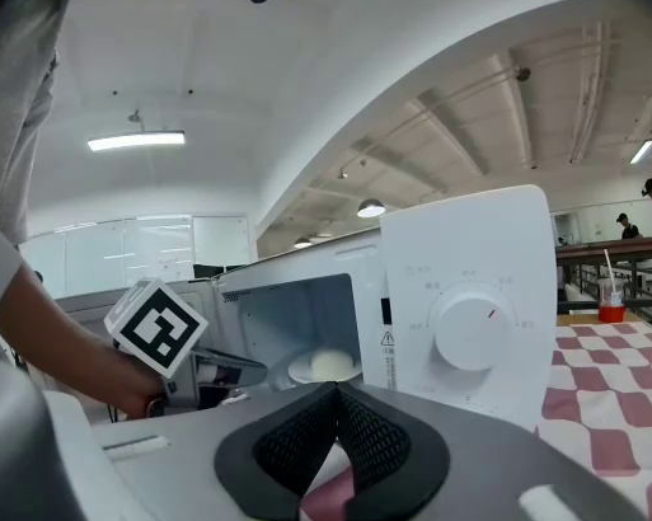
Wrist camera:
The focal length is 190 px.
- Which is farther from the spot the photo was taken from, the dial seen at (472, 329) or the surface at (456, 164)?
- The surface at (456, 164) lies farther out.
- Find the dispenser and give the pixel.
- I can't see the dispenser here.
- Camera distance of the surface at (430, 372)?
- Close to 0.09 meters.
- distance camera the surface at (332, 422)
- The camera is 0.08 meters from the surface at (332, 422).
